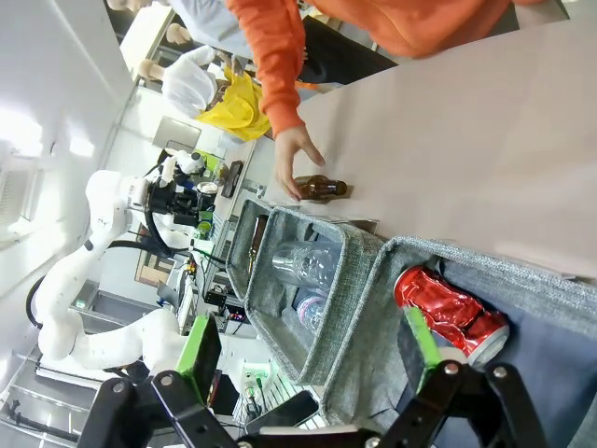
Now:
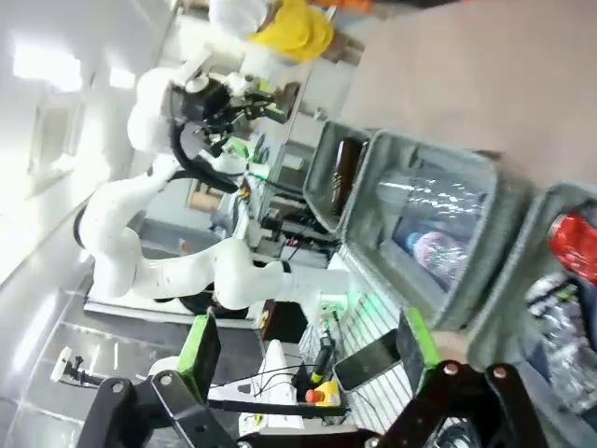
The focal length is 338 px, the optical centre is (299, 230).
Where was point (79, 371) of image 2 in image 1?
[16, 412]
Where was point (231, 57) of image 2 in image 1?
[188, 133]
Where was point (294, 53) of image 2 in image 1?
[240, 132]
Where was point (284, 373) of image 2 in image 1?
hidden
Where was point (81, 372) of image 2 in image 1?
[17, 414]
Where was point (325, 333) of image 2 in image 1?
[250, 399]
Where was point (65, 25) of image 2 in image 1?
[30, 89]
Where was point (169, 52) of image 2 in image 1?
[128, 124]
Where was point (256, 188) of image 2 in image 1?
[201, 263]
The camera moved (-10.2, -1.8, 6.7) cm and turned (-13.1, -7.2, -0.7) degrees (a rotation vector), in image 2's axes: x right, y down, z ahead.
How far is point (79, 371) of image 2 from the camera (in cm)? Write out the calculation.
Match in image 1: (16, 412)
Lens distortion: too large to triangulate
Depth by eye: about 49.7 cm
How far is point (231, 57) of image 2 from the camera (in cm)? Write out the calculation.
Match in image 1: (188, 133)
Lens distortion: too large to triangulate
Depth by eye: about 507.5 cm
